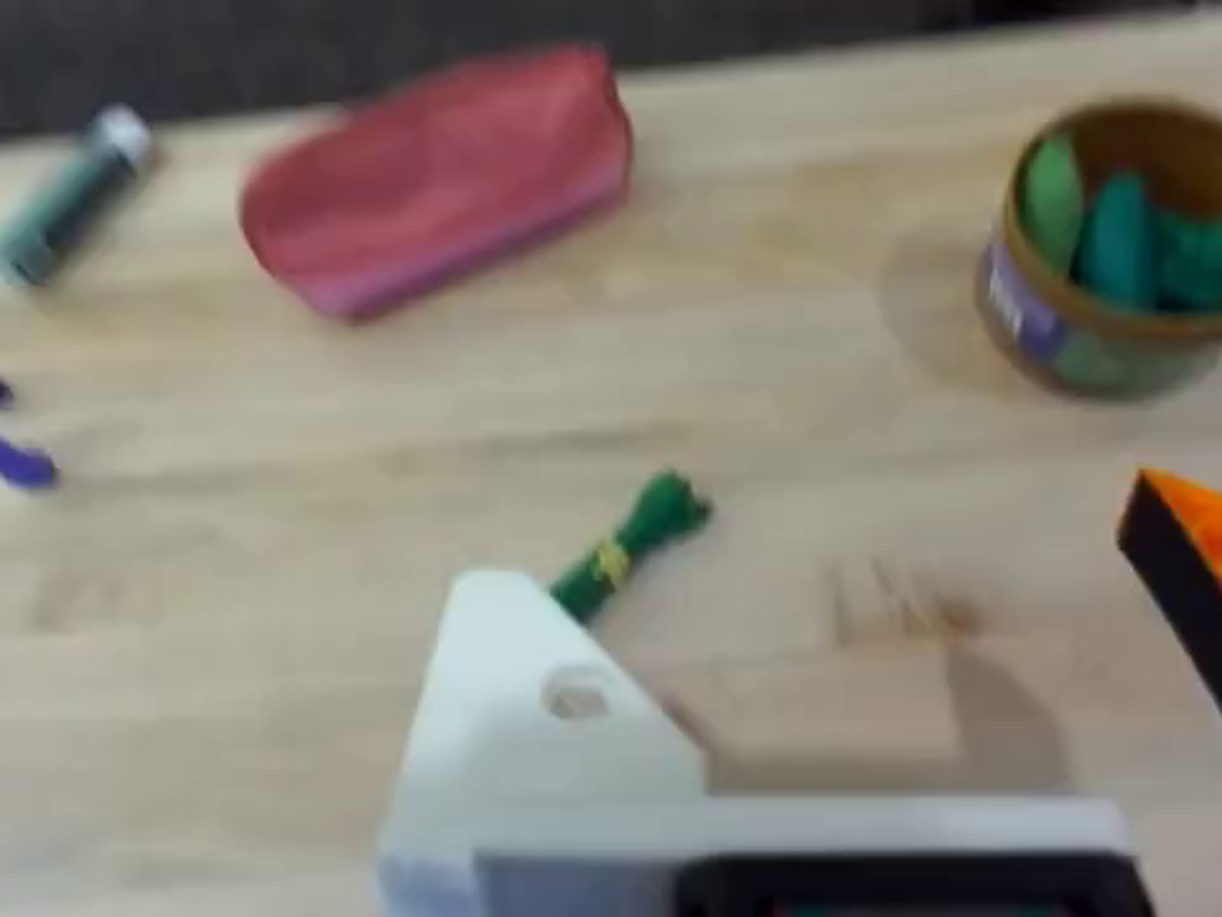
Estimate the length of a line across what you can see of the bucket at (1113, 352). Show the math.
Real span: about 15.1 cm
Edge pixels: (1096, 394), (1197, 108)
Span in pixels = sqrt((1197 - 1096)^2 + (394 - 108)^2) = 303 px
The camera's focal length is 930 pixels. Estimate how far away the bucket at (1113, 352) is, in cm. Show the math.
Depth = focal length * real span / span in pixels = 930 * 15.1 / 303 = 46.3 cm
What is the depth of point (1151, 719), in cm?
44.2
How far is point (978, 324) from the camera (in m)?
0.54
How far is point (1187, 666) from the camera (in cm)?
45.1
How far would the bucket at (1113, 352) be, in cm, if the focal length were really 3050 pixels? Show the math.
Depth = focal length * real span / span in pixels = 3050 * 15.1 / 303 = 152.0 cm
